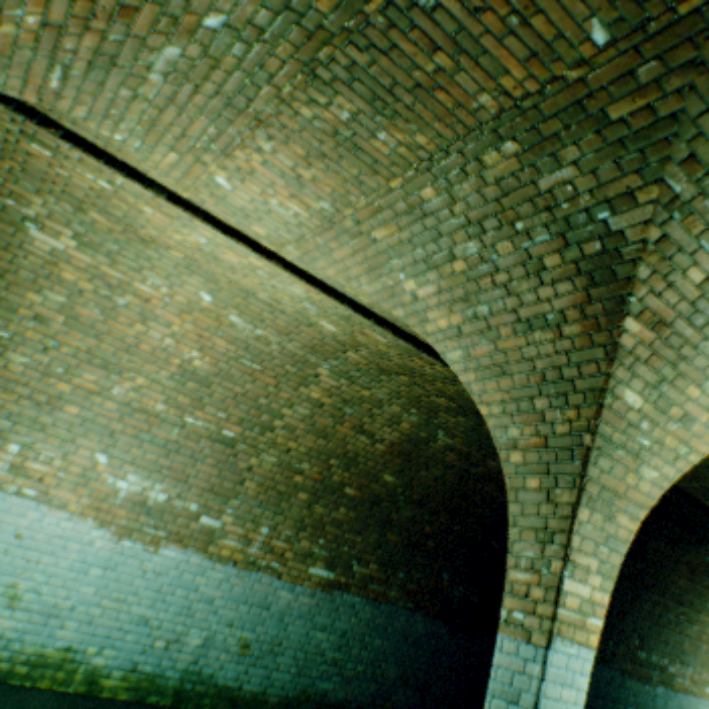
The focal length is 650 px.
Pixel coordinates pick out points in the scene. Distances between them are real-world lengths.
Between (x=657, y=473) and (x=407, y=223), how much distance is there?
255 centimetres

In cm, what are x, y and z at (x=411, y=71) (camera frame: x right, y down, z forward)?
(33, -150, 351)

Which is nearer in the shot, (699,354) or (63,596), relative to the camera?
(699,354)

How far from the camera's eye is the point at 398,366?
7223 mm

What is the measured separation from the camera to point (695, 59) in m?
2.71

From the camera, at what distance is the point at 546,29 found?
2952 millimetres

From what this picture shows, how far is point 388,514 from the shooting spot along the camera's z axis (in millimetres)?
9026

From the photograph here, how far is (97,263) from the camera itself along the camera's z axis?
6.80 m

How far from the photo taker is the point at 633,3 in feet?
8.76

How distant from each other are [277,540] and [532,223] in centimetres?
581

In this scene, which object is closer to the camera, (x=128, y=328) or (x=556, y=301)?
(x=556, y=301)

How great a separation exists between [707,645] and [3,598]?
12851 millimetres

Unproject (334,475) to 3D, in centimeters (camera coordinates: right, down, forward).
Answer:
(-20, 160, 861)

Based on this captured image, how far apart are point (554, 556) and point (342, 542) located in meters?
5.04

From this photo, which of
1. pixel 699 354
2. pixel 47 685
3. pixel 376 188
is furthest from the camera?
pixel 47 685

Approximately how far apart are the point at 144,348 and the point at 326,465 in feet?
8.61

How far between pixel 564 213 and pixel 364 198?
5.11 ft

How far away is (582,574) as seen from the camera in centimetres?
406

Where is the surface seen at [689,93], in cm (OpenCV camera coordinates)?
(157, -122, 283)

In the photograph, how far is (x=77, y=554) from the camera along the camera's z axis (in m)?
7.32

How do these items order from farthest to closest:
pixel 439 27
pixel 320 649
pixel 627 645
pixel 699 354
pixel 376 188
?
pixel 627 645
pixel 320 649
pixel 376 188
pixel 699 354
pixel 439 27

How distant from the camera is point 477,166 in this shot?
3908mm
